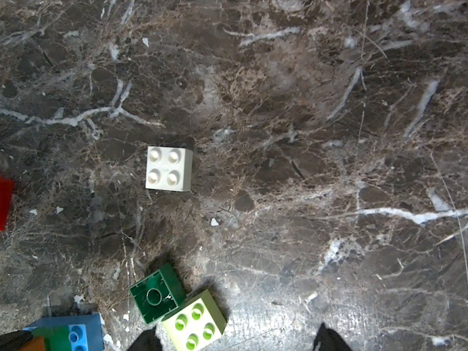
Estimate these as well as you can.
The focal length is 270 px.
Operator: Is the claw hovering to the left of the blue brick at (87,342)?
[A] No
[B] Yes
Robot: A
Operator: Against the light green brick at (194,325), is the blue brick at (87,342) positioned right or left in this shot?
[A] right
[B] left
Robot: B
